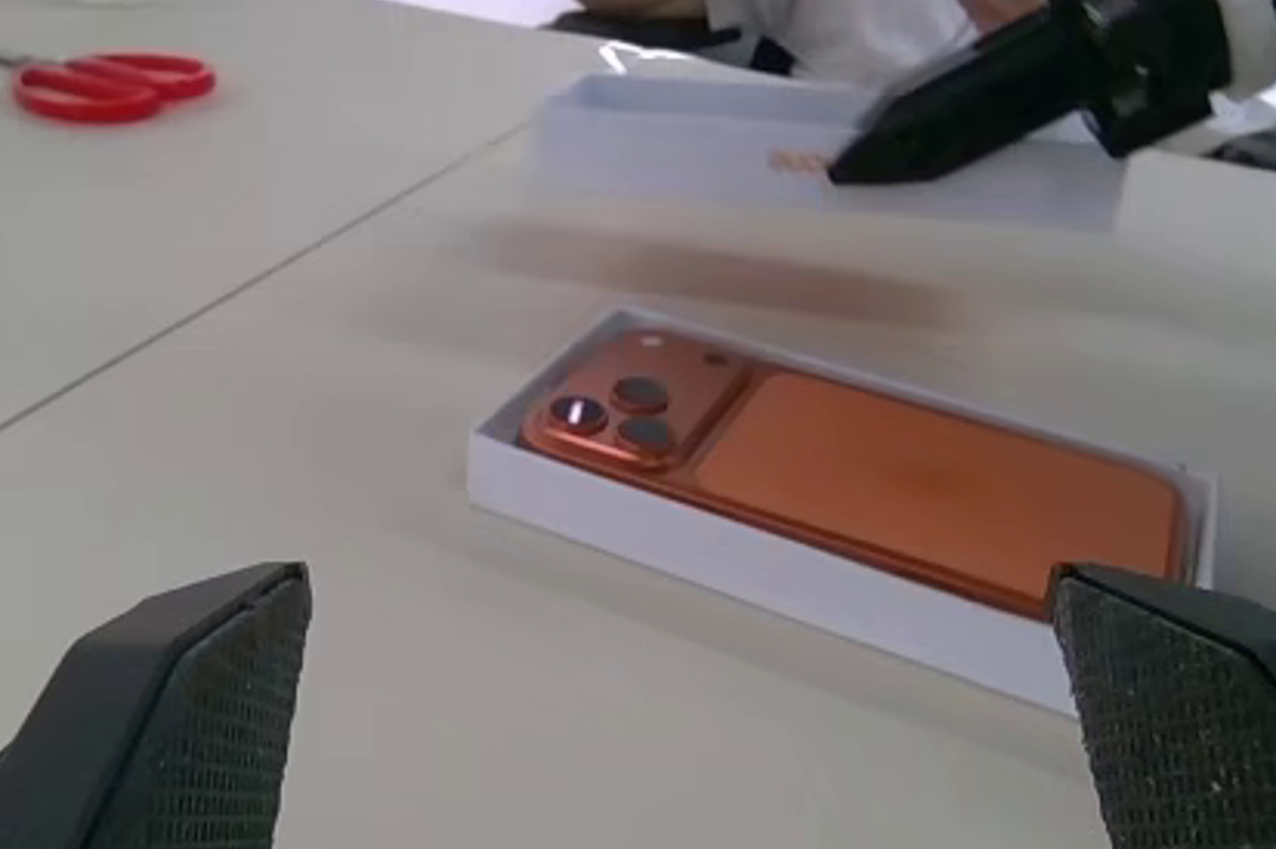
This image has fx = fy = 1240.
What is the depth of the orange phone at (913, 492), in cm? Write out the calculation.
Actual size ≈ 16.2 cm
Edges: (546, 389), (1185, 569)
Apparent size = sqrt((1185 - 546)^2 + (569 - 389)^2) = 664 px
Distance = focal length * actual size / apparent size = 1240 * 16.2 / 664 = 30.3 cm
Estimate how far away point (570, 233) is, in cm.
47.6
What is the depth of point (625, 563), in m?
0.305
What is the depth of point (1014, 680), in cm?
27.2
